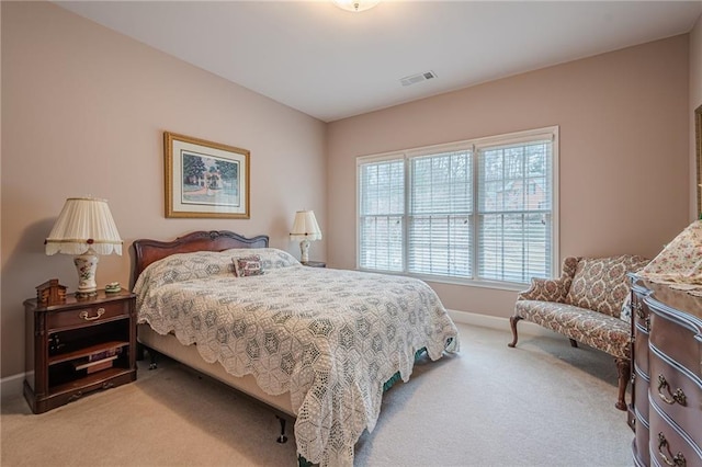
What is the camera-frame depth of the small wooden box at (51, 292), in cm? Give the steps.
Edges: (36, 292), (66, 292)
True size parallel to the image plane ~ 21.1 cm
Apparent size = 66 - 36 = 30 px
Focal length ~ 320 px
Depth = focal length * true size / apparent size = 320 * 21.1 / 30 = 225.1 cm
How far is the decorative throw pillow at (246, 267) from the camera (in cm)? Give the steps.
Edges: (233, 266), (263, 266)
True size parallel to the image plane ~ 29.8 cm
Apparent size = 263 - 233 = 30 px
Depth = focal length * true size / apparent size = 320 * 29.8 / 30 = 317.9 cm
